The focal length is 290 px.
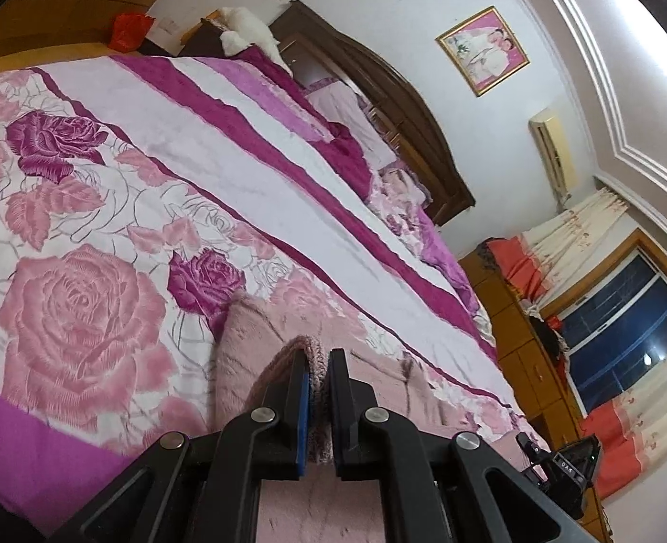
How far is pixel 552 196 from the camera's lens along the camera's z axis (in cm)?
220.2

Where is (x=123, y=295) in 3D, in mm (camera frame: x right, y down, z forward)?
(-135, 15, 154)

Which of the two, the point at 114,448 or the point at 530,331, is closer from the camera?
the point at 114,448

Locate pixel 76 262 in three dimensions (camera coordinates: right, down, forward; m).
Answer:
(-0.162, -0.008, 0.133)

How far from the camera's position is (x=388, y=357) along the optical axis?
1.304 ft

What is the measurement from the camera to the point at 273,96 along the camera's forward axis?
105.1 cm

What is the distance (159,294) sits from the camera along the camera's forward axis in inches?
7.02

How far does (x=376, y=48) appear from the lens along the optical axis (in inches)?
60.26

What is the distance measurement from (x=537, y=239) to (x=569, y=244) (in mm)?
336

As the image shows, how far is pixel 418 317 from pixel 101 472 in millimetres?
621

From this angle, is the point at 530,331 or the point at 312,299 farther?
the point at 530,331

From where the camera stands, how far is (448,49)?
151.2 centimetres

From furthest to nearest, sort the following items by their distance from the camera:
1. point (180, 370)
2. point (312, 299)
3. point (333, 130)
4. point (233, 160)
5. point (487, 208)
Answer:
1. point (487, 208)
2. point (333, 130)
3. point (233, 160)
4. point (312, 299)
5. point (180, 370)

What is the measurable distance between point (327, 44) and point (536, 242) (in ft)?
7.646

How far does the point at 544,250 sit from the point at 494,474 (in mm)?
2833

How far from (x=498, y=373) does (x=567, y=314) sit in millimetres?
1901

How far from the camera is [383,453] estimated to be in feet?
0.208

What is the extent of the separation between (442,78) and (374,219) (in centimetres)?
158.9

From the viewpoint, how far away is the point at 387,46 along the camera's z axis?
152.3 centimetres

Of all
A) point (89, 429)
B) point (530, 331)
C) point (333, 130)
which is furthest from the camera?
point (530, 331)

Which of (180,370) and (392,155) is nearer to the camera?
(180,370)

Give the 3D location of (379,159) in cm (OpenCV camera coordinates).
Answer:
(28.8, -69.0, 170.7)

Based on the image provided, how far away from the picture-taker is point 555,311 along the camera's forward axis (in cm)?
199.6
